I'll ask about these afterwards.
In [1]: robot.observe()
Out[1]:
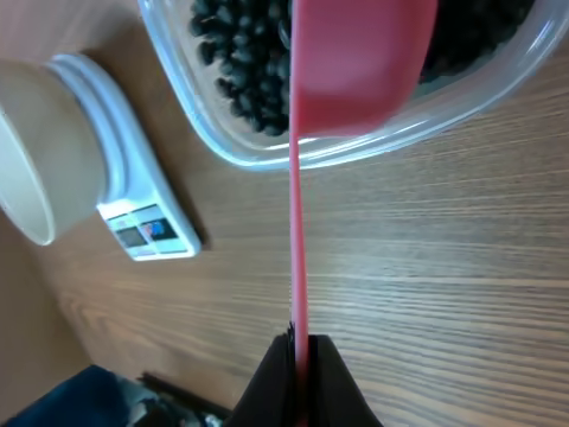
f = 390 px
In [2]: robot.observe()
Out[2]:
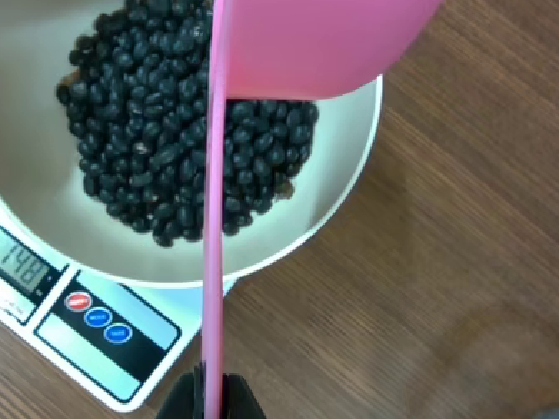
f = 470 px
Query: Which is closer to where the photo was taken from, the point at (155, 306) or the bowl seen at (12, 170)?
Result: The bowl seen at (12, 170) is closest.
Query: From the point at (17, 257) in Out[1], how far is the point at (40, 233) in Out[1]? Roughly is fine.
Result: Around 73 cm.
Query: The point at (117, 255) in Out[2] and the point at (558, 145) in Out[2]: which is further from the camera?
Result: I think the point at (558, 145) in Out[2].
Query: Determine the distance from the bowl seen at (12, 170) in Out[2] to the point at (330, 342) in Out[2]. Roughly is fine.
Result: Roughly 20 cm in a straight line.
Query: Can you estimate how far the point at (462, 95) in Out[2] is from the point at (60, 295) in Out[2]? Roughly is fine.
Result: ~27 cm
